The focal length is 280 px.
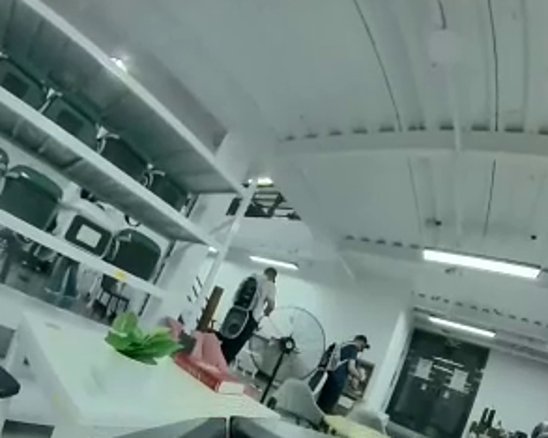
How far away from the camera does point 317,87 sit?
7.757 ft

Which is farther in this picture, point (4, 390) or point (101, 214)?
point (101, 214)

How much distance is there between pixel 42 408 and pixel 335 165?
3.332m

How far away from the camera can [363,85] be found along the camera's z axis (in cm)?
218.3

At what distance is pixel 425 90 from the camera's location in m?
2.008

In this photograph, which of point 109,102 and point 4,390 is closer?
point 4,390

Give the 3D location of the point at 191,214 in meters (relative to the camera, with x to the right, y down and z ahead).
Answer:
(-0.683, -0.052, 2.319)

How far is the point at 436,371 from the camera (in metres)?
5.313

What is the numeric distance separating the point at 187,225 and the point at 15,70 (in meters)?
1.196

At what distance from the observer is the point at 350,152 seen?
256.3 centimetres

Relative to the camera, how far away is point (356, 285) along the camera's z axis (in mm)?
5157

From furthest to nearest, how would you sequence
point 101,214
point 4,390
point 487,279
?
1. point 487,279
2. point 101,214
3. point 4,390

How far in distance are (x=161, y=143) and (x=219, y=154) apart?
3.173 ft

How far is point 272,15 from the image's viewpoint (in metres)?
1.907

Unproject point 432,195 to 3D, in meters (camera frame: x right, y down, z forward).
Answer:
(1.672, -0.288, 2.908)

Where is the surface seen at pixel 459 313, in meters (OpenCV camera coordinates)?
(3.651, 1.665, 4.921)

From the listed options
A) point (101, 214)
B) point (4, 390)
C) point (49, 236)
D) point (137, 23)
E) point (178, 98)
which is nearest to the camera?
point (4, 390)

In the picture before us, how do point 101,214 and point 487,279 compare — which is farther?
point 487,279

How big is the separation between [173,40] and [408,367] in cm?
696.1

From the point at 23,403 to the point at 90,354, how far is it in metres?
1.066

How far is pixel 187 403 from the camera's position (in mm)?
618

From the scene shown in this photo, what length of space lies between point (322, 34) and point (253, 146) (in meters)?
1.283

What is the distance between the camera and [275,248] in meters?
5.979
